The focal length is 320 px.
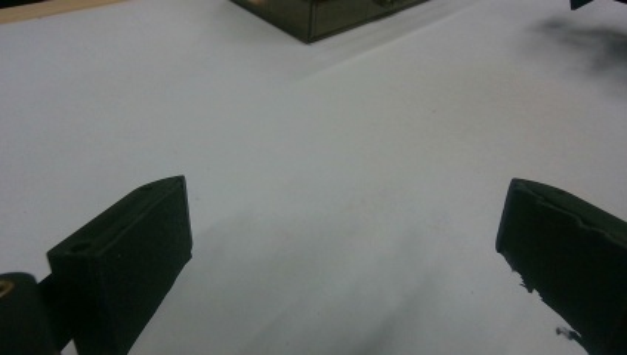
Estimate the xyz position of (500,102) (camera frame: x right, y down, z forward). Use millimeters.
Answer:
(149, -59, 251)

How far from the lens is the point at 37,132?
191mm

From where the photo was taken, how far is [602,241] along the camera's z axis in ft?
0.200

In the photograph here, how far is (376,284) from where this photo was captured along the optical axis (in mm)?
143

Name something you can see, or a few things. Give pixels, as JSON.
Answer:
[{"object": "box", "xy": [333, 12]}]

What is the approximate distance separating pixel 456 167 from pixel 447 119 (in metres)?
0.050

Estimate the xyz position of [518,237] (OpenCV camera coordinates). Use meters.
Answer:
(0.052, 0.015, 0.080)

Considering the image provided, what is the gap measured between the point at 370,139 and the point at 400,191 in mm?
44

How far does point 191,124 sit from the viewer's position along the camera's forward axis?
20.6 cm

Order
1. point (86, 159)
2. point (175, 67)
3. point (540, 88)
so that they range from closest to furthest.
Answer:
1. point (86, 159)
2. point (175, 67)
3. point (540, 88)

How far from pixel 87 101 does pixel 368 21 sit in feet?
0.866

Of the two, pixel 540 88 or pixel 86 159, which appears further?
pixel 540 88

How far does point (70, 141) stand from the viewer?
0.188 m

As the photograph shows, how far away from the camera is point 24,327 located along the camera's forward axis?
50 millimetres

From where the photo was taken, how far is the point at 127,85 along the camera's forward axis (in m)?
0.230

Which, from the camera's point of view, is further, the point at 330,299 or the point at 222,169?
the point at 222,169

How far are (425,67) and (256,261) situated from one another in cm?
22.6

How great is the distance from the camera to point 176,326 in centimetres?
12.6
